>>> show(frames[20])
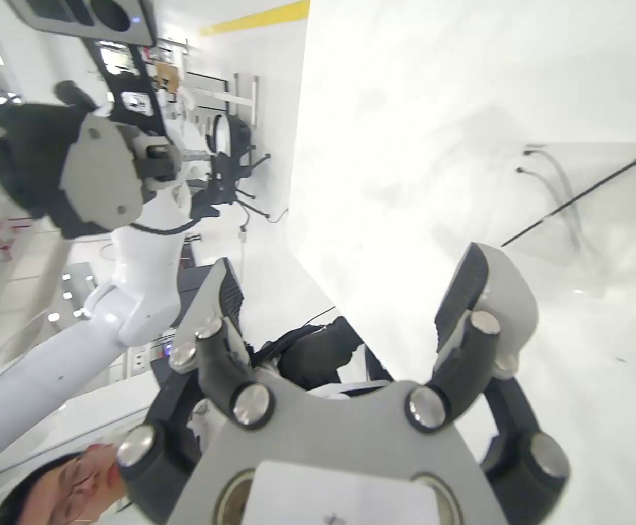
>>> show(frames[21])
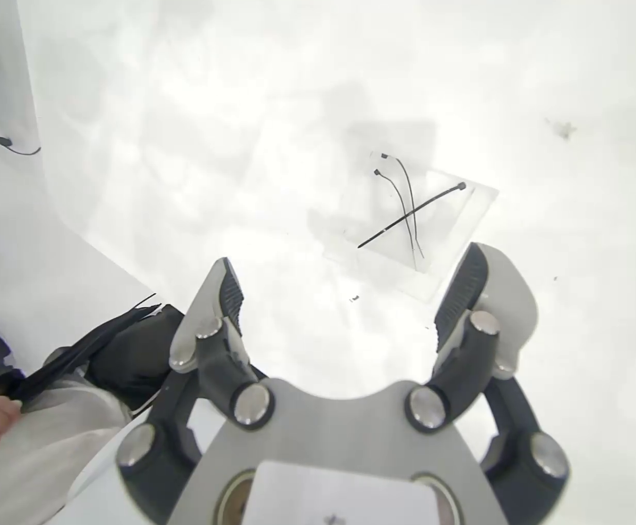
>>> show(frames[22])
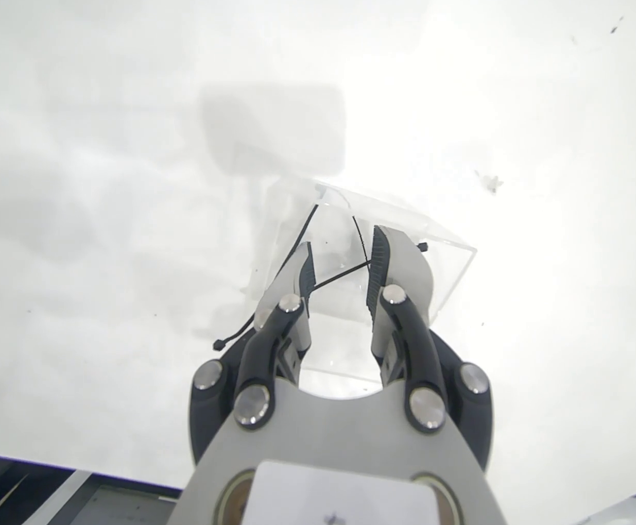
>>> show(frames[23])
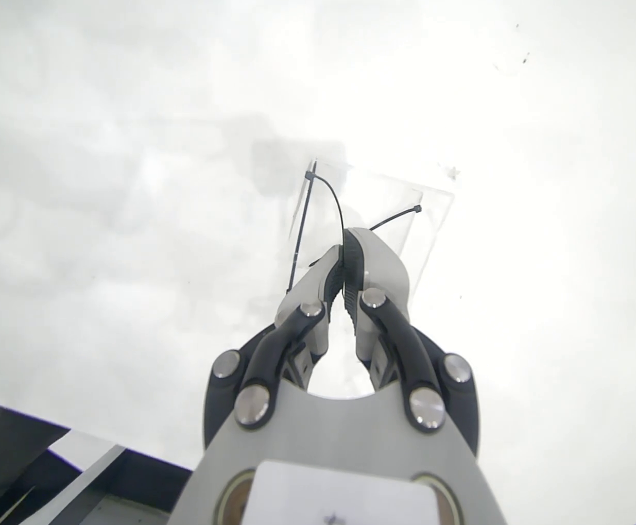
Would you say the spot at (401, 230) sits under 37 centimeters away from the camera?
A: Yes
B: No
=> A
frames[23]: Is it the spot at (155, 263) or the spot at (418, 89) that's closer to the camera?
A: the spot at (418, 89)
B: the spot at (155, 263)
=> A
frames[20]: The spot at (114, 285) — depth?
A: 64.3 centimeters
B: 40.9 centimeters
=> B
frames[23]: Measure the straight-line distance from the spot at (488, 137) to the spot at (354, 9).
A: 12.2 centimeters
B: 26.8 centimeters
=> A
